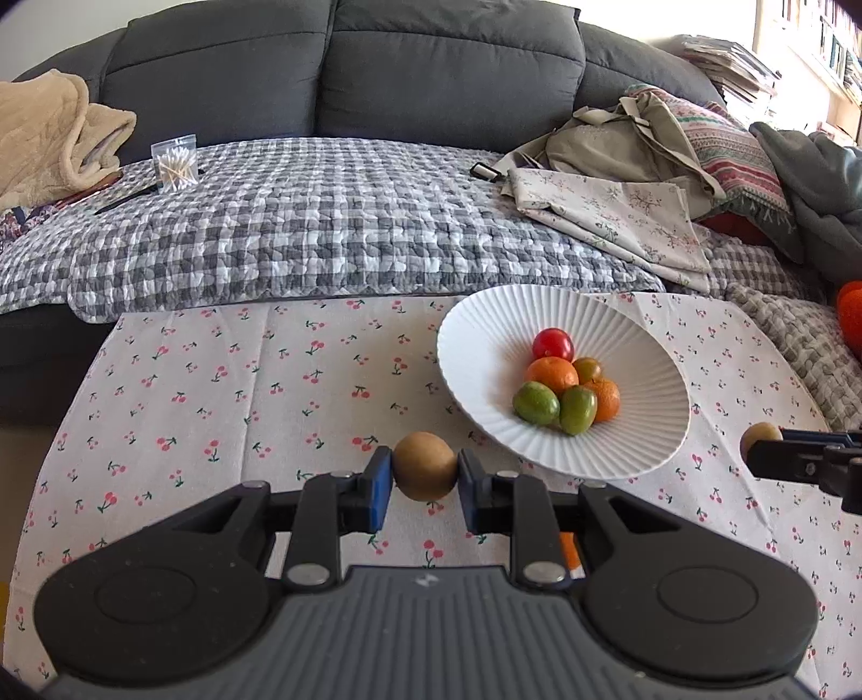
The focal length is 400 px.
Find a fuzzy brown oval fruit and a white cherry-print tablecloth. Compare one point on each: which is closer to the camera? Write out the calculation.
Fuzzy brown oval fruit: at (424, 466), depth ≈ 13.8 cm
White cherry-print tablecloth: at (216, 389), depth ≈ 29.6 cm
Compare the depths: 13.8 < 29.6
Closer to the camera: fuzzy brown oval fruit
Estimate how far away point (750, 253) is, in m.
0.511
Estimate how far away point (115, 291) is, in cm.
34.5
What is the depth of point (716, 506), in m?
0.246
